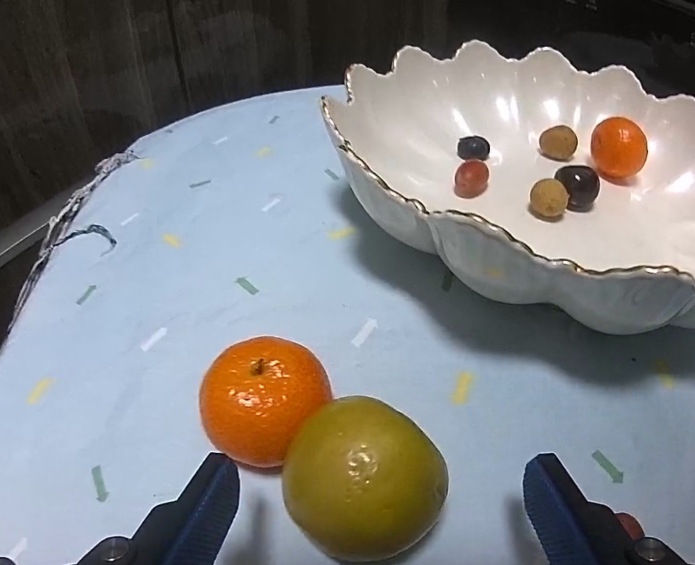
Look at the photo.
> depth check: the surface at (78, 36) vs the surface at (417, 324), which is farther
surface at (78, 36)
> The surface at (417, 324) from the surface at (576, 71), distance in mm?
269
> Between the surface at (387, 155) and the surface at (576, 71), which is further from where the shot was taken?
surface at (576, 71)
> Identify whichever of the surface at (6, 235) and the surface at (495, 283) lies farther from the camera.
surface at (6, 235)
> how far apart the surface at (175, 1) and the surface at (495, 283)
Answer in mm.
463
